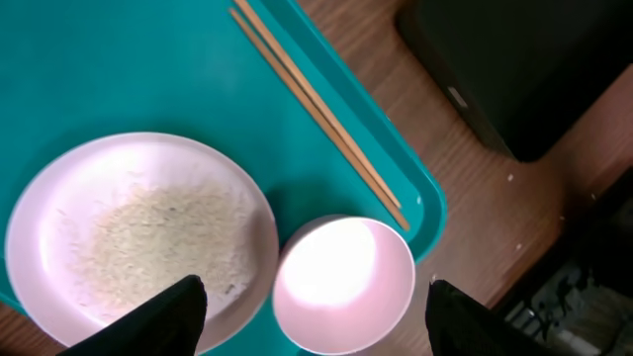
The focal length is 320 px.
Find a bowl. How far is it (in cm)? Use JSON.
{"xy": [340, 282], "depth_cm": 29.3}
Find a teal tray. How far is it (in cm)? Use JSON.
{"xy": [118, 68], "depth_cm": 23.0}
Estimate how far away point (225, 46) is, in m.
0.244
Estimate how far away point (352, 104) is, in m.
0.270
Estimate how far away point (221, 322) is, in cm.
26.9
